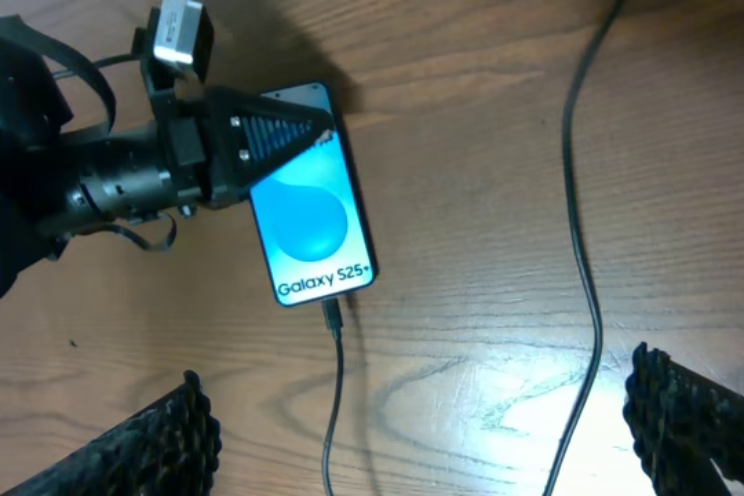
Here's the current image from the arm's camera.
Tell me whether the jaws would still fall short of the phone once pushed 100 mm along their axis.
Yes.
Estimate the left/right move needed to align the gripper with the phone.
Left: 75 mm.
